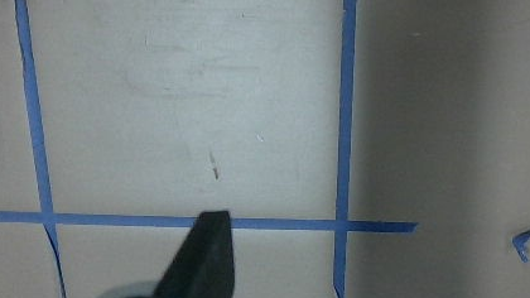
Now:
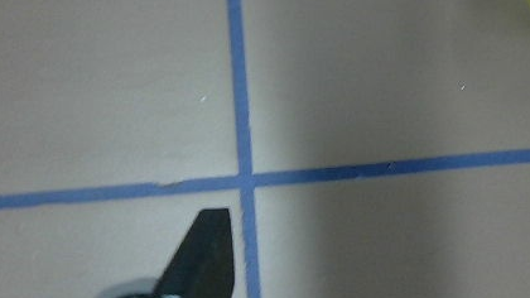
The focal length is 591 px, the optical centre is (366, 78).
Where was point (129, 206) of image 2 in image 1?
out of view
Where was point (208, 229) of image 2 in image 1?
on the gripper
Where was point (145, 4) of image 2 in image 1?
out of view
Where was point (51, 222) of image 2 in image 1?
out of view
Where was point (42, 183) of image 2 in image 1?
out of view
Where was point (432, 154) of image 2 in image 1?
out of view
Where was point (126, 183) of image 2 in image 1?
out of view
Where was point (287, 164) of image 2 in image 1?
out of view
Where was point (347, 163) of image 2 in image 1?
out of view
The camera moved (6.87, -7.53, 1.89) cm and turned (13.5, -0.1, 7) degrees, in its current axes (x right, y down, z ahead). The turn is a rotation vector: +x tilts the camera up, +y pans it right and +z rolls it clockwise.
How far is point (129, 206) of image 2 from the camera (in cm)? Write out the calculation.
In image 1: out of view, so can't triangulate
Estimated depth ~ 41.4 cm
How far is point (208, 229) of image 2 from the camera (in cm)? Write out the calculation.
In image 1: it moves with the camera, so can't triangulate
Estimated depth ~ 13.1 cm
